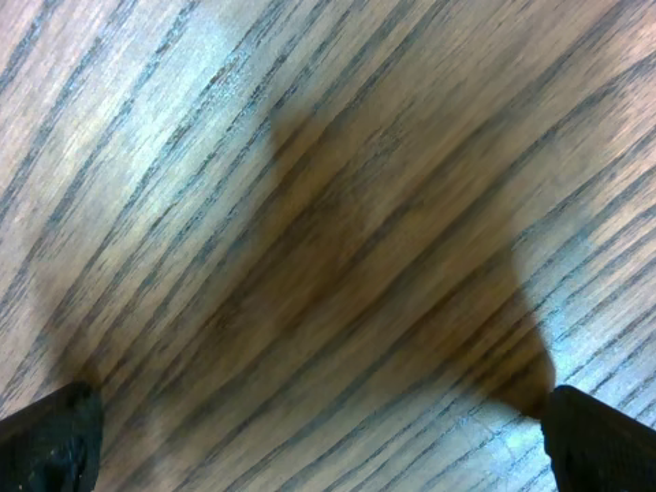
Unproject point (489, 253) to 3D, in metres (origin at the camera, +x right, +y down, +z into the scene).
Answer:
(0.033, 0.002, 0.089)

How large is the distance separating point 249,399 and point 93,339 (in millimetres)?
35

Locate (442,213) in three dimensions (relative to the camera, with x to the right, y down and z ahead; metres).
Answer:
(0.022, -0.006, 0.087)

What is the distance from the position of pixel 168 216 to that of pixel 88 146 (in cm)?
1.9

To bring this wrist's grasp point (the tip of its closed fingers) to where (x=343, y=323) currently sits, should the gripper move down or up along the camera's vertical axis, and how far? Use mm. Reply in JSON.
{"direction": "up", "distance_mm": 18}

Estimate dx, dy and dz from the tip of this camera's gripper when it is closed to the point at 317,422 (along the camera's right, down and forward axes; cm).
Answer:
(-0.3, 0.5, 0.5)

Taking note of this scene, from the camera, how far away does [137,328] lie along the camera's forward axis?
0.093 meters

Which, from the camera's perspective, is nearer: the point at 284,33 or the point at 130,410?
the point at 284,33

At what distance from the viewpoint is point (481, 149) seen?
3.29 inches

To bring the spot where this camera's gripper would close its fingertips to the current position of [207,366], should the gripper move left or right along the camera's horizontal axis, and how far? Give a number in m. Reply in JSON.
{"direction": "left", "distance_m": 0.027}

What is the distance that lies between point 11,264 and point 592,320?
0.121m

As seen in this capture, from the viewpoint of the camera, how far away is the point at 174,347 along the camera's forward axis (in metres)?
0.094

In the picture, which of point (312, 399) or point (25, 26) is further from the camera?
point (312, 399)

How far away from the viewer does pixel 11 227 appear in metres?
0.087

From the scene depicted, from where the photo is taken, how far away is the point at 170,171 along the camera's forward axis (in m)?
0.084

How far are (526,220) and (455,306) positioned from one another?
0.022 m

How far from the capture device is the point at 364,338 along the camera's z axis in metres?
0.094

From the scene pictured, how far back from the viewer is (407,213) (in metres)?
0.087

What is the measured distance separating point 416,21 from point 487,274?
0.050 meters

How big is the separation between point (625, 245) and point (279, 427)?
0.083m

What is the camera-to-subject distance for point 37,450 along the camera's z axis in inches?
2.94

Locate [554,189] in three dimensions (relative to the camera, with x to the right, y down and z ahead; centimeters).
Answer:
(4.4, -1.1, 8.6)

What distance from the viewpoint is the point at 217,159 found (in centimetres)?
8.4

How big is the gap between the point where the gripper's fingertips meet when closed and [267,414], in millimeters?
15
